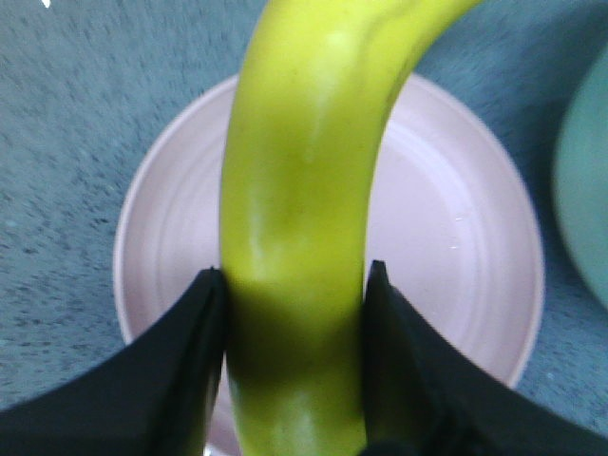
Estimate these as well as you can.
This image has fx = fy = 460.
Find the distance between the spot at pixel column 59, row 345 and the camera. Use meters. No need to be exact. 0.22 m.
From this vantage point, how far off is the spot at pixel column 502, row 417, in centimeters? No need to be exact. 7 cm.
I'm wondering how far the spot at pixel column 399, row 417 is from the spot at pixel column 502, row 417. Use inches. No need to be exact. 1 in.
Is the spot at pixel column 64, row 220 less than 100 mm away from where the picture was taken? No.
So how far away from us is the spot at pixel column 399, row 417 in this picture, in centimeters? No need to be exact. 9 cm.
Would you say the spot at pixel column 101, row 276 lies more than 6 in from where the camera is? Yes.
